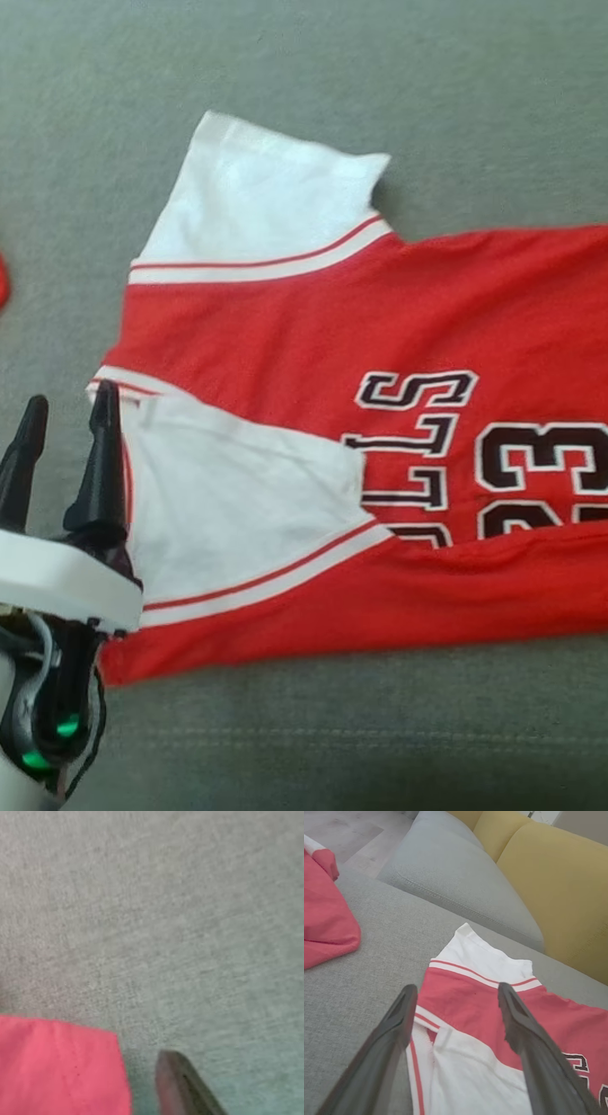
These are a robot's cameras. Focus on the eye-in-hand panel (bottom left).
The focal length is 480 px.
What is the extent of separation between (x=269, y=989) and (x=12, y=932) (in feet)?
0.304

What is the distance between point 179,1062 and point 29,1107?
0.046 metres

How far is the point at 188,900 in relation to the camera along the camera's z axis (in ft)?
0.540

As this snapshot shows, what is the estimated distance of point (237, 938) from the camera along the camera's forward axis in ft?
0.503

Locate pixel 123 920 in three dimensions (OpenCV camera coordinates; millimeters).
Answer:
(-10, -14, 167)

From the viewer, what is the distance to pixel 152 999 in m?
0.148

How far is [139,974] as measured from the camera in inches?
6.06

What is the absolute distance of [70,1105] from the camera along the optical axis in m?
0.122

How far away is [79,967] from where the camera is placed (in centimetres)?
16.0

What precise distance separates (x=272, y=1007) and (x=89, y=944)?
0.062 meters

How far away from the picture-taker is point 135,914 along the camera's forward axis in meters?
0.167

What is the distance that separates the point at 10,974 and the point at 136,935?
1.83 inches

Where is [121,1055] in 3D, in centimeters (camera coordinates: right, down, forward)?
(-0.8, 2.5, 12.9)

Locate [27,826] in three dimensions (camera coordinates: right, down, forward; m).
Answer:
(-0.053, -0.058, 0.208)

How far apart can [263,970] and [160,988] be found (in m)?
0.029

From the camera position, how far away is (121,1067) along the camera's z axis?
0.417 feet

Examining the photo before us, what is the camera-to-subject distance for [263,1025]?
13.7 cm

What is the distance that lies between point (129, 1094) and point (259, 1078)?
0.034 metres
